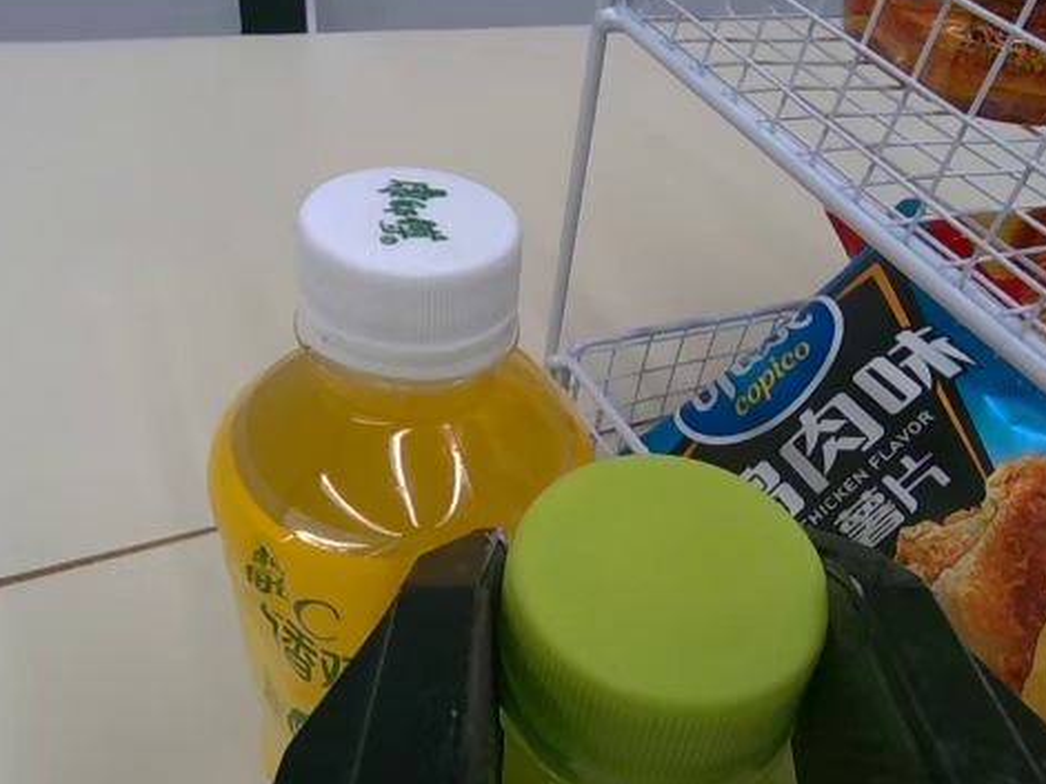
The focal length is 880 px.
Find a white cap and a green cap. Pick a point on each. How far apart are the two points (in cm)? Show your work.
White cap: at (409, 247), depth ≈ 10.6 cm
Green cap: at (665, 591), depth ≈ 8.0 cm
Offset across the image ≈ 4.7 cm
Depth offset = 10.6 − 8.0 = 2.6 cm
Distance = √(offset across the image² + depth offset²) = √(4.7² + 2.6²) = 5.4 cm
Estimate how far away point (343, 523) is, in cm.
12.0
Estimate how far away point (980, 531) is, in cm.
18.0
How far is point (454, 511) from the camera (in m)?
0.121
